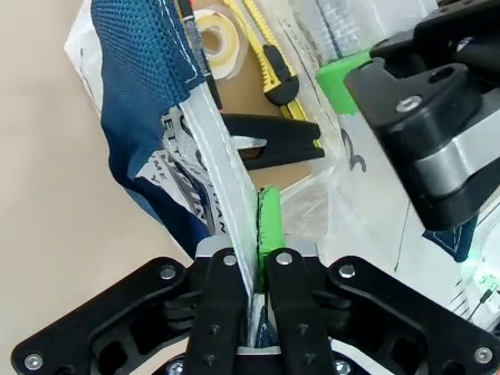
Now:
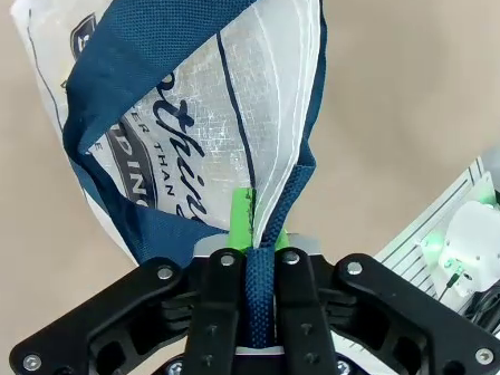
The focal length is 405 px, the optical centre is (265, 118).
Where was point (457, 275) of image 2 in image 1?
[490, 291]
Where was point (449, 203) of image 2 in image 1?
[486, 220]
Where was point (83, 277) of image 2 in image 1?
hidden
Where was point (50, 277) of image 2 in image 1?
[108, 277]
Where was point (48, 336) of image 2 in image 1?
on the gripper
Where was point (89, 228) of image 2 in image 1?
[150, 232]
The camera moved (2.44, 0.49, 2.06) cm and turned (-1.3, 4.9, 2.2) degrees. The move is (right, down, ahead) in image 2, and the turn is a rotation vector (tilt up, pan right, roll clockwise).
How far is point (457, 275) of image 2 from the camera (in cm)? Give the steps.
Same point in image 1: (490, 291)
Lens distortion: too large to triangulate
Estimated depth ≈ 66.2 cm
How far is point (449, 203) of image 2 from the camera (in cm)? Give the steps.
Same point in image 1: (486, 220)
Lens distortion: too large to triangulate
Estimated depth ≈ 69.5 cm
